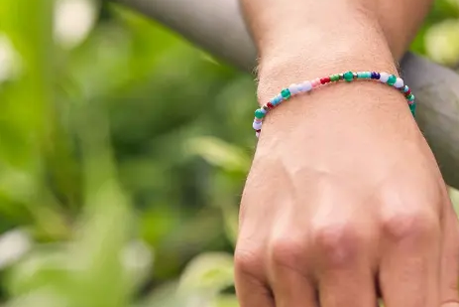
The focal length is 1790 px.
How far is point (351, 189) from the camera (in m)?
0.683
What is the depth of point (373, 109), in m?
0.721
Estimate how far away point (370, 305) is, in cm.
67.6
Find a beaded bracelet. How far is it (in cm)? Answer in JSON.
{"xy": [328, 81], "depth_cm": 73.3}
